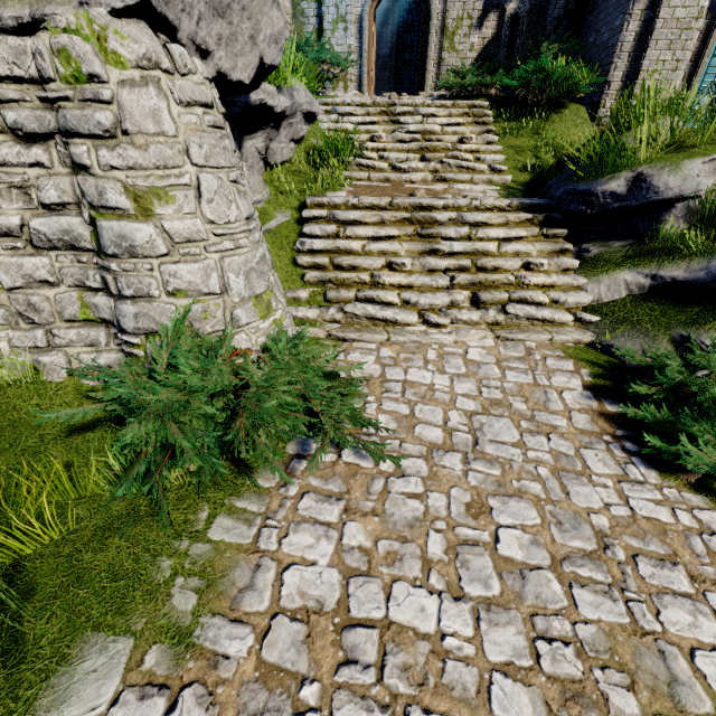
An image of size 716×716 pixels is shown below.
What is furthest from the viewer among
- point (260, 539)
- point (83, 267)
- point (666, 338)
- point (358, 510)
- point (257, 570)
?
point (666, 338)

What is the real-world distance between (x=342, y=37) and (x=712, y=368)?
44.5ft

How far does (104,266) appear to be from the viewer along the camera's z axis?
3.56 metres

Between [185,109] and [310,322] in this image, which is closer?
[185,109]

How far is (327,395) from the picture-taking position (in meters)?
3.85

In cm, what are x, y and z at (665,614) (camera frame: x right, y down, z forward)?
(221, 185, 257)

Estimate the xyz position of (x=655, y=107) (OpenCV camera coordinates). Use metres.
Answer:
(4.98, -4.20, 6.01)

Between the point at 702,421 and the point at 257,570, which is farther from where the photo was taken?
the point at 702,421

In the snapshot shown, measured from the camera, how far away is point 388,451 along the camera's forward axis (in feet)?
12.1

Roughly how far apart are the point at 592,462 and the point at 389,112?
9313mm

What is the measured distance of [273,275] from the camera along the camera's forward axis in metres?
4.43

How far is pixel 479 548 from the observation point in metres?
2.88

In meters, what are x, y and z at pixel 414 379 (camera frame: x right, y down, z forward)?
(0.74, 0.29, 4.71)

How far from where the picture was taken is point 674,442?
12.8ft

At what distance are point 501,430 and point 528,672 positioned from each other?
7.45ft

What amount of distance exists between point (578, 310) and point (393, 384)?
3599 mm

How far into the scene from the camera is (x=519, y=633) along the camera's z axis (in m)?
2.39

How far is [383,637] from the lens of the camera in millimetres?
2309

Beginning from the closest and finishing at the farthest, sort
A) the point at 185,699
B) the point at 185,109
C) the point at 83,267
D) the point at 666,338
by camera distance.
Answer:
the point at 185,699, the point at 185,109, the point at 83,267, the point at 666,338

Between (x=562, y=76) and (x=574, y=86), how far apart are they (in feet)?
2.02

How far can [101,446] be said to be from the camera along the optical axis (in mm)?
3500

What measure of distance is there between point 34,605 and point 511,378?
16.5 feet

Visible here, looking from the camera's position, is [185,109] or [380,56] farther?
[380,56]
